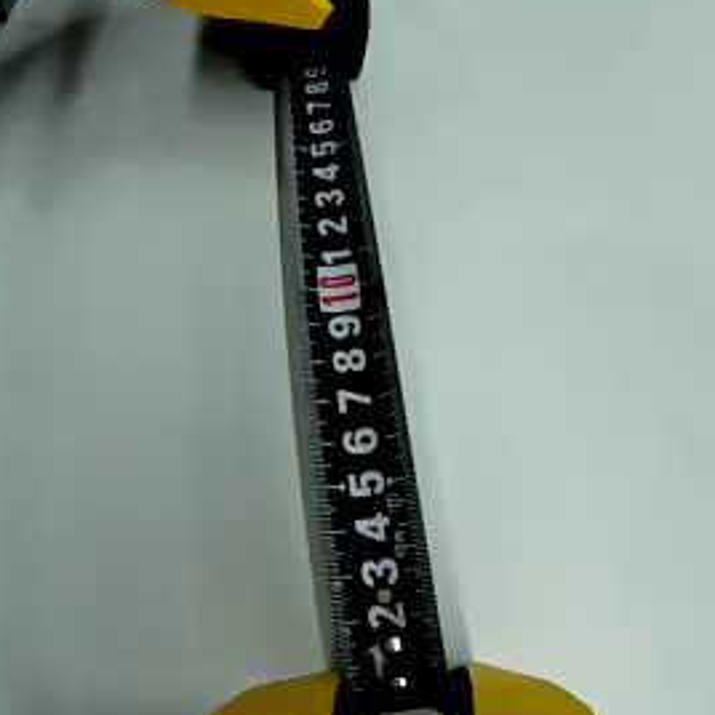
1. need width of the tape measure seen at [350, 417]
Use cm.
2.3 cm
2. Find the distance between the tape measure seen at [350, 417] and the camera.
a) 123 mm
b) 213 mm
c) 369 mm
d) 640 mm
a) 123 mm
